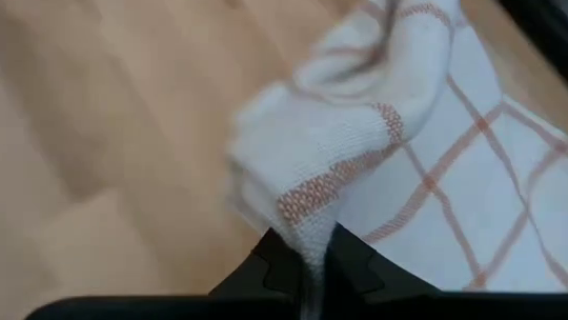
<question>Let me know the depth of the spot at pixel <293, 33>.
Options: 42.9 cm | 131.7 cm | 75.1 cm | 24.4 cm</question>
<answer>24.4 cm</answer>
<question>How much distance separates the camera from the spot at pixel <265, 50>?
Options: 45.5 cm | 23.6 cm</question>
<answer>23.6 cm</answer>
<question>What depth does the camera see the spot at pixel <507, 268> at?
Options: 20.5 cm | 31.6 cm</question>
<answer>20.5 cm</answer>
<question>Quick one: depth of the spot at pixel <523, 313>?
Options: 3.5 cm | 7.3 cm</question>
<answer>3.5 cm</answer>
